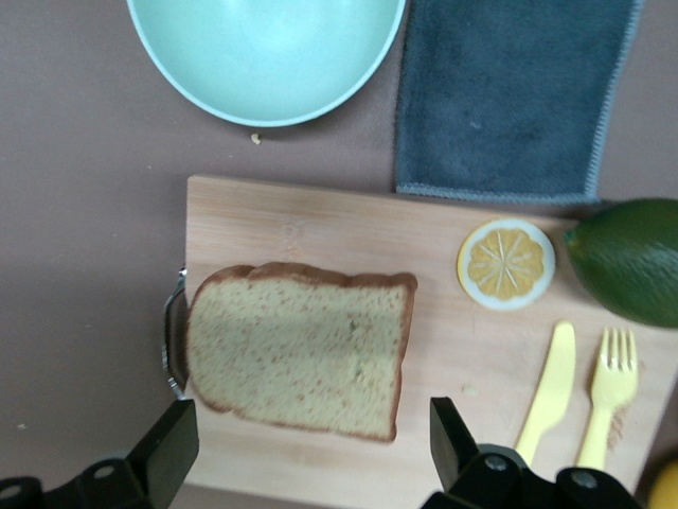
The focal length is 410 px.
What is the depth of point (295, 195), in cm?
25.7
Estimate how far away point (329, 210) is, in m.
0.257
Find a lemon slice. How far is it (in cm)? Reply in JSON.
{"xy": [506, 257], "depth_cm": 25.2}
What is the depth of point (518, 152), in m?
0.246
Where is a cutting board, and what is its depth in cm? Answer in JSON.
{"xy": [477, 355], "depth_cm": 27.4}
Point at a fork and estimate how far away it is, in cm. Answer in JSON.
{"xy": [616, 379], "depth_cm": 26.4}
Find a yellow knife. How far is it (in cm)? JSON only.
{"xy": [549, 403], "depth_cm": 27.7}
